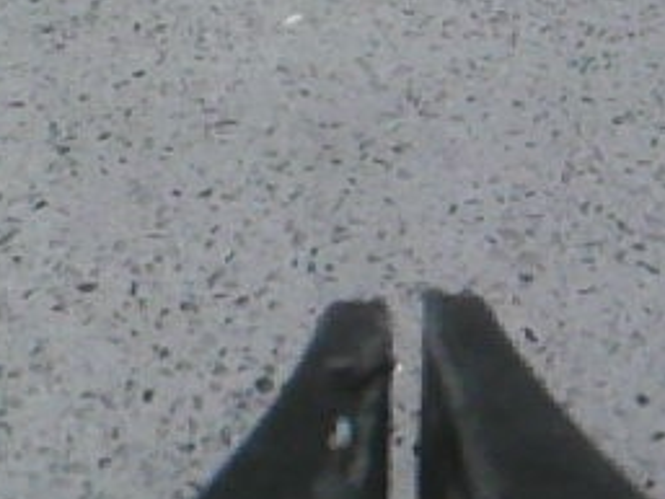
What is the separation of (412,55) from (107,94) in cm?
5.7

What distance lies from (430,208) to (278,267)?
27 millimetres

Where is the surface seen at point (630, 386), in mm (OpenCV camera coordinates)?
(40, 18, 175)

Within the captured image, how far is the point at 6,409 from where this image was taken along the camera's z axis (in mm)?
178

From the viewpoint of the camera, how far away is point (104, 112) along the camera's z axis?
9.00 inches

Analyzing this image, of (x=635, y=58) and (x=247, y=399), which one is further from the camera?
(x=635, y=58)

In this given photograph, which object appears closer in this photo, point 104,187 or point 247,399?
point 247,399

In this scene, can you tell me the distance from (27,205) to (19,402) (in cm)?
4.2

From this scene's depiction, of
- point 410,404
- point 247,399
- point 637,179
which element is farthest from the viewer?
point 637,179

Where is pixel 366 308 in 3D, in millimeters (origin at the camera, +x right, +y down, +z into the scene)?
(3, 5, 111)

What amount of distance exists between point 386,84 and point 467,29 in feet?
0.078

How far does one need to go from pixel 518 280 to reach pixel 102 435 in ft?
0.207

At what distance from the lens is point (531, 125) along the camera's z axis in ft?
0.720

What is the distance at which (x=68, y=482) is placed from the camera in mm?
168

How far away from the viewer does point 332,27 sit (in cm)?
24.7

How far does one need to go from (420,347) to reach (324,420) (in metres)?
0.018

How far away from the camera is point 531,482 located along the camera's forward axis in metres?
0.081

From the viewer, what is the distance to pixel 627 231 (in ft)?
0.649

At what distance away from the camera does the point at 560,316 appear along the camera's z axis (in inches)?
7.28

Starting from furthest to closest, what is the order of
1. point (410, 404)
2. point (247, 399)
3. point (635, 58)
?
point (635, 58) → point (247, 399) → point (410, 404)

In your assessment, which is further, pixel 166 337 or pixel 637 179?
pixel 637 179

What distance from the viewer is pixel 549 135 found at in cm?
21.7

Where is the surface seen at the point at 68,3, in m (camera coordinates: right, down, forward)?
(-0.054, -0.050, 0.258)
